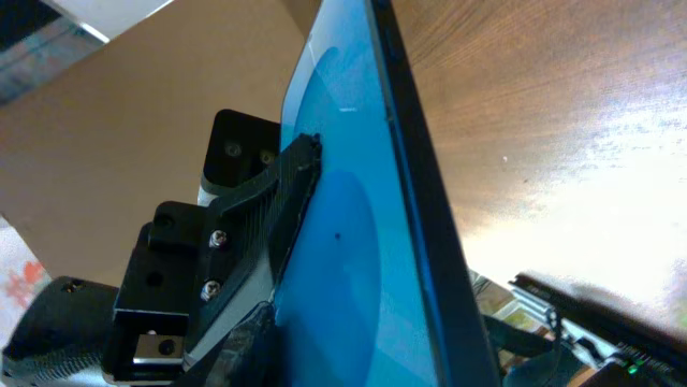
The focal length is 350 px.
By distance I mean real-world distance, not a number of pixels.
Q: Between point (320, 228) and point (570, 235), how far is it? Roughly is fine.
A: approx. 340 mm
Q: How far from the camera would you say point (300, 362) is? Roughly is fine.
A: approx. 79 mm
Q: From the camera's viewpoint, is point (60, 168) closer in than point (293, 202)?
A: no
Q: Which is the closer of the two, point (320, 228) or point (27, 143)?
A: point (320, 228)
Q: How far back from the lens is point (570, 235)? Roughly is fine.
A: approx. 332 mm
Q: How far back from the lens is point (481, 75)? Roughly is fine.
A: approx. 307 mm
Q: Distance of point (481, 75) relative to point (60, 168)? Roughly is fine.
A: approx. 840 mm
